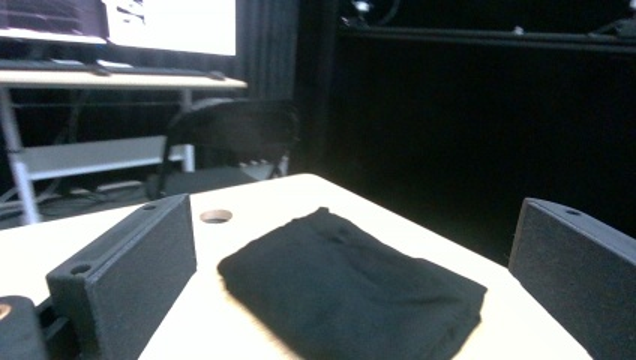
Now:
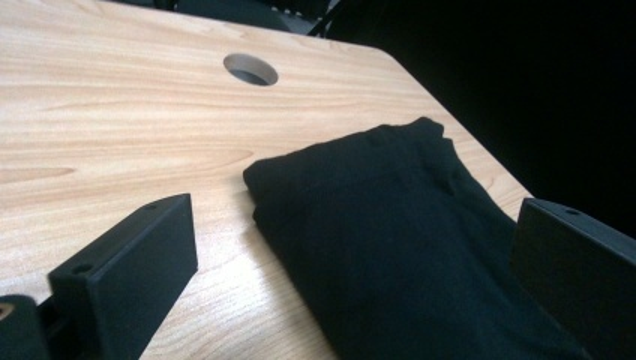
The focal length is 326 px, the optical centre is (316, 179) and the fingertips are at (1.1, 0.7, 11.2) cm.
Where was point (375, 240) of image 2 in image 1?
[283, 273]
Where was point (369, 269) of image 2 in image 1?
[280, 286]
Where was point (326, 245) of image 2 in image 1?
[258, 282]
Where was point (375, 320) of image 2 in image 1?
[285, 306]
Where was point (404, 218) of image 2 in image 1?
[302, 260]
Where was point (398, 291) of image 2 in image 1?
[296, 292]
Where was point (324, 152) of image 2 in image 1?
[256, 242]
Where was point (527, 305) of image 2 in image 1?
[387, 284]
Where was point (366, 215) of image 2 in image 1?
[278, 263]
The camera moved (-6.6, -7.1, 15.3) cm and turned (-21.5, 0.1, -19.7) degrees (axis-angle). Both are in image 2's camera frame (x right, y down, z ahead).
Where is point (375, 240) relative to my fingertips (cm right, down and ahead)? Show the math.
Same point in image 1: (283, 273)
Lens distortion: small
Corrected for the turn = (283, 273) rotated by (21.5, -0.1, 19.7) degrees = (275, 134)
Parallax in y = 134 - 240 = -106 px
Pixels from centre = 134 - 179 = -45 px
Depth = (focal length · move down - pixels from centre · move ahead) / parallax = (326 · (-7.1) - (-45) · 15.3) / (-106) = (-2314.6 - (-688.5)) / (-106) = -1626.1 / (-106) = 15.3 cm
Right of the camera = (x - centre x) · depth / focal length = (375 - 316) · 15.3 / 326 = 2.8 cm
Down from the camera = (y - centre y) · depth / focal length = (240 - 179) · 15.3 / 326 = 2.9 cm
Offset = (right, down, depth) - fingertips = (2.8, 2.9, 15.3) - (1.1, 0.7, 11.2) = (1.7, 2.2, 4.1) cm
Would the fingertips close on that exact spot? no
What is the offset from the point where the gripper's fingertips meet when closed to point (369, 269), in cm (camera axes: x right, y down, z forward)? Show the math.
Same point in image 1: (280, 286)
Lens distortion: small
Corrected for the turn = (280, 286) rotated by (21.5, -0.1, 19.7) degrees = (269, 145)
Parallax in y = 145 - 269 = -124 px
Pixels from centre = 145 - 179 = -34 px
Depth = (focal length · move down - pixels from centre · move ahead) / parallax = (326 · (-7.1) - (-34) · 15.3) / (-124) = (-2314.6 - (-520.2)) / (-124) = -1794.4 / (-124) = 14.5 cm
Right of the camera = (x - centre x) · depth / focal length = (369 - 316) · 14.5 / 326 = 2.4 cm
Down from the camera = (y - centre y) · depth / focal length = (269 - 179) · 14.5 / 326 = 4.0 cm
Offset = (right, down, depth) - fingertips = (2.4, 4.0, 14.5) - (1.1, 0.7, 11.2) = (1.3, 3.3, 3.3) cm
Would the fingertips close on that exact spot? no
